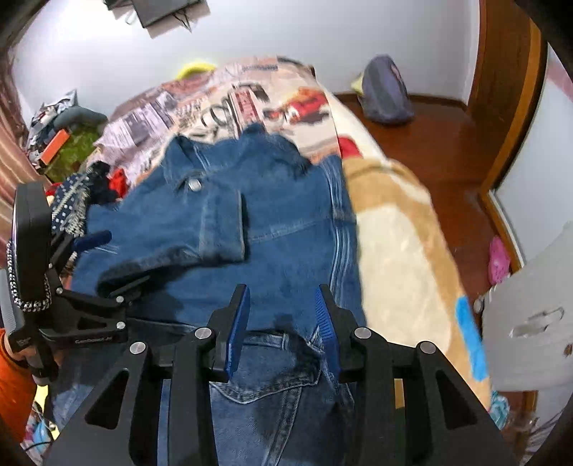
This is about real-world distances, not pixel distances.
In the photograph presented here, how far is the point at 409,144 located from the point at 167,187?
1.25m

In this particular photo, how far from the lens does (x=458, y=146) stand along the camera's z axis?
0.97m

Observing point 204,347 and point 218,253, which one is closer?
point 204,347

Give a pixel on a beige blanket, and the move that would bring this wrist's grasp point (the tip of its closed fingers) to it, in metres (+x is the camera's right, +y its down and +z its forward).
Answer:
(394,244), offset (0.125, -0.029, 0.090)

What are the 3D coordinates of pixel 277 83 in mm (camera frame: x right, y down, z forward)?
(-7, -418, 494)

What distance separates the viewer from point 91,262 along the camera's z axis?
25.5 cm

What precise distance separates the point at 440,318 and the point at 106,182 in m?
0.66

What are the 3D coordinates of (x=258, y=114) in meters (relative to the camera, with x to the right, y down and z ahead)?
(-0.051, -0.293, 0.469)

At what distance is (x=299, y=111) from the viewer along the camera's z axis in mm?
452

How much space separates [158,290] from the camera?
216mm

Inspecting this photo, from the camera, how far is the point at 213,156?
330mm

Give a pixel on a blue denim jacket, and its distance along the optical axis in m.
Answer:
(287,229), 0.240 m

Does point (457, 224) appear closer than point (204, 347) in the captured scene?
No

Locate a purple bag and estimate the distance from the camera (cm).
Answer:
(387, 93), 100.8 cm

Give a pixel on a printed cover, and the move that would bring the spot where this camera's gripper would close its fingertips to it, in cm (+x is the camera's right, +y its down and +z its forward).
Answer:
(215, 104), offset (-16.8, -38.3, 35.3)

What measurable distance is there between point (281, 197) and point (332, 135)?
0.20m

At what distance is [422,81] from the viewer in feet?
3.59

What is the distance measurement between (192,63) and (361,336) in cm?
159.7

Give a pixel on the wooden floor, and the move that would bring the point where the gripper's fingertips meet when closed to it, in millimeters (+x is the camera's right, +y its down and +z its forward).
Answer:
(448, 143), offset (1059, -624, 861)

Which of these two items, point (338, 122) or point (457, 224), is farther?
point (457, 224)

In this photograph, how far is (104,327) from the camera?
125 millimetres

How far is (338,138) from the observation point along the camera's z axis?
0.37 meters
